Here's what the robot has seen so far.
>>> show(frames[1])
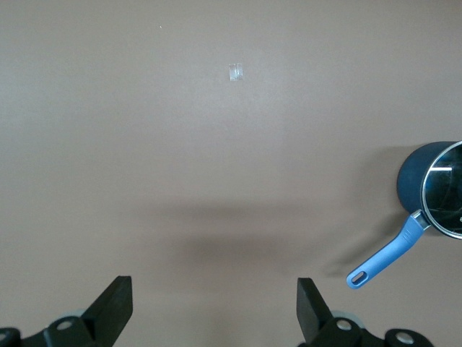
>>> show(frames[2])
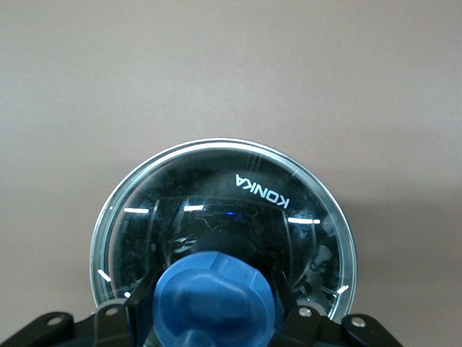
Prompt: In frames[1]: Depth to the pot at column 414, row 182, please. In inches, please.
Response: 18.7 in

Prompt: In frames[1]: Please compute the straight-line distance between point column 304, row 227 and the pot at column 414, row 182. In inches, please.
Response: 8.2 in

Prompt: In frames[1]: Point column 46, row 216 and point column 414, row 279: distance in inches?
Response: 29.5 in

